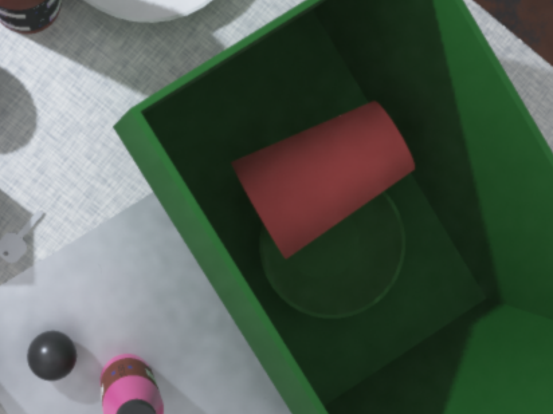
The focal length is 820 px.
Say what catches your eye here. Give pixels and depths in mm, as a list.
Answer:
- bottle [130,399]: 575 mm
- key [16,241]: 651 mm

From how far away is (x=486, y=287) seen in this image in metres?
0.733

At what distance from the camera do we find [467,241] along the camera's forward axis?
0.708 metres

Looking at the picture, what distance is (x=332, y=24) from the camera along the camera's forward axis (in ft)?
2.239

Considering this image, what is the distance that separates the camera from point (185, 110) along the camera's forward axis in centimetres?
67.8

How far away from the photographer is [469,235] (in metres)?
0.696

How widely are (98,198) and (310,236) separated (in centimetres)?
18.3

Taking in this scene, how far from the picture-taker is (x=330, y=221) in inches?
23.80

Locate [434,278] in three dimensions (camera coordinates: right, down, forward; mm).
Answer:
(133, 60, 737)

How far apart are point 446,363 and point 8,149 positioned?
1.272 feet

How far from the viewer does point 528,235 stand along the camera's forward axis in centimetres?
60.1

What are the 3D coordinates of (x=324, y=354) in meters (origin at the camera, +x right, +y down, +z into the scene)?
(0.039, 0.125, 0.717)

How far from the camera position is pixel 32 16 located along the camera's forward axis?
57.8 centimetres
